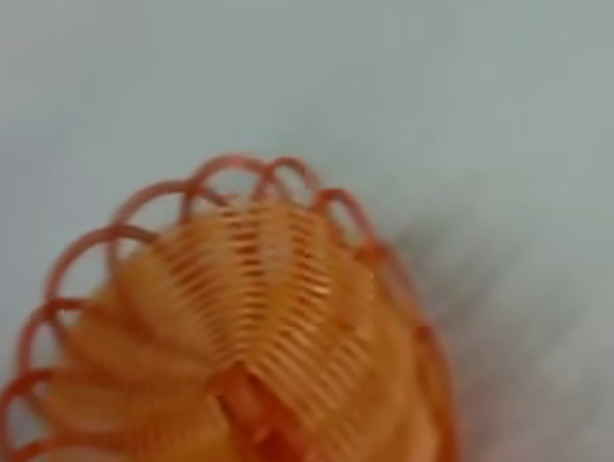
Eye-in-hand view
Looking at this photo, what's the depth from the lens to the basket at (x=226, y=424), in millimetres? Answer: About 387 millimetres.
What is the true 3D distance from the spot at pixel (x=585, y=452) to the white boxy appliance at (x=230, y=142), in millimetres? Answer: Not visible.
